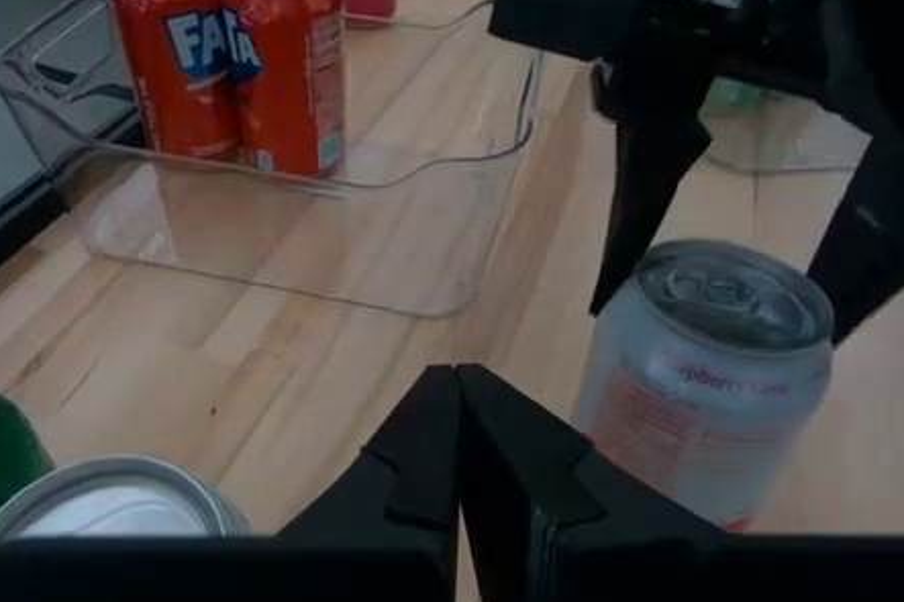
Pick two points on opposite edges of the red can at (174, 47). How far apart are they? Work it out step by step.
Physical size ~ 5.5 cm
Endpoints: (125, 52), (225, 43)
Size in the image = sqrt((225 - 125)**2 + (52 - 43)**2) = 100 px
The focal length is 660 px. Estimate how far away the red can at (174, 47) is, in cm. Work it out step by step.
Distance = focal length * physical size / size in the image = 660 * 5.5 / 100 = 36.3 cm
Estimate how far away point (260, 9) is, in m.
0.332
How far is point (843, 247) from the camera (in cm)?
19.1
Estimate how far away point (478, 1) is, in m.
0.624
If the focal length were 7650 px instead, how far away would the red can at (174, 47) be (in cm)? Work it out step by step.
Distance = focal length * physical size / size in the image = 7650 * 5.5 / 100 = 420.8 cm
